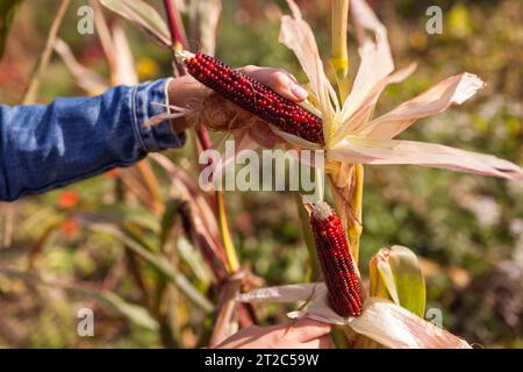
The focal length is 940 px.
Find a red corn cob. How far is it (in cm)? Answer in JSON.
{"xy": [253, 97], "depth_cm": 89.3}
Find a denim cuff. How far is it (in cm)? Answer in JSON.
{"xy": [150, 108], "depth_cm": 100.8}
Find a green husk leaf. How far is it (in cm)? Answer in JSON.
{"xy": [399, 278], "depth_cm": 94.7}
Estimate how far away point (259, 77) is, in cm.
92.2
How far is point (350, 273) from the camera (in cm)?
91.7
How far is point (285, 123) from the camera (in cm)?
90.2
